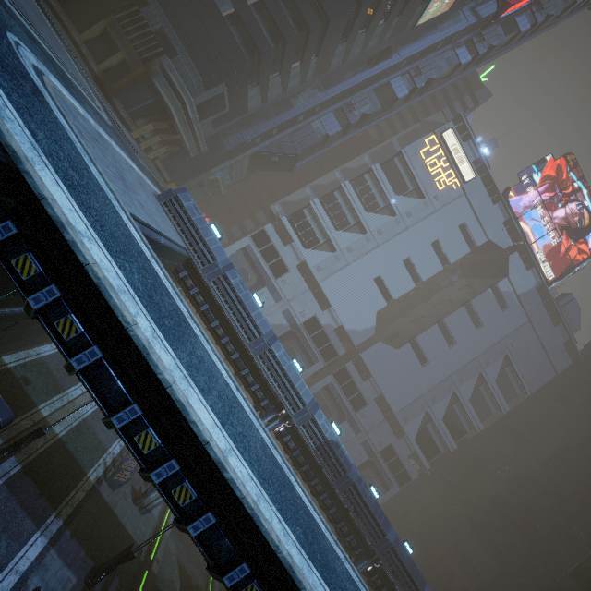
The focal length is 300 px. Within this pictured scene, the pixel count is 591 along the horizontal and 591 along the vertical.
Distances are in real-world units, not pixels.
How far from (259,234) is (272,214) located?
638 centimetres

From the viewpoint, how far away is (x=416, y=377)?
50.4 m

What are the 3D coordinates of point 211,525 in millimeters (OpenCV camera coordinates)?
(-1722, 4748, 6090)

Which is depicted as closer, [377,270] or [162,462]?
[162,462]

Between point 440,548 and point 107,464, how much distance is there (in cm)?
5125

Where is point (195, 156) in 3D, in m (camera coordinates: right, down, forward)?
(-12.42, -17.23, 36.62)

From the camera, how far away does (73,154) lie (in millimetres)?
7676

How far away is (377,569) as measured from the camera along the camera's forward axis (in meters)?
22.9

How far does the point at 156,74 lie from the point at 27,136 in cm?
2789

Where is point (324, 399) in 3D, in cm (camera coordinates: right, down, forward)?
(474, 1693, 4816)

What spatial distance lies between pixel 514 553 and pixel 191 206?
57386 mm

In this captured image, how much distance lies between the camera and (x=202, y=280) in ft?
66.6

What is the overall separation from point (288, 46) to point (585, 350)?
80737 millimetres

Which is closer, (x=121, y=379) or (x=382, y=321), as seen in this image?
(x=121, y=379)

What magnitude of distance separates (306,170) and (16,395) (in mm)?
58907

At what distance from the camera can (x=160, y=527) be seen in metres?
22.4

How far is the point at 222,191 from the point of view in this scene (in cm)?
4497

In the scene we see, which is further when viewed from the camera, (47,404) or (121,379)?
(47,404)

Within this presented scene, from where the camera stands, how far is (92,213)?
6.52 m

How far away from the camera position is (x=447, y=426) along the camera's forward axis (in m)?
52.2

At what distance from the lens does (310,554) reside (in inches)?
283

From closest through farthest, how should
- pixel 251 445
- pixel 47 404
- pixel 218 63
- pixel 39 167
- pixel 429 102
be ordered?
1. pixel 39 167
2. pixel 251 445
3. pixel 47 404
4. pixel 218 63
5. pixel 429 102

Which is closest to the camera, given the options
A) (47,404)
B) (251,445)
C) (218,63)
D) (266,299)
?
(251,445)
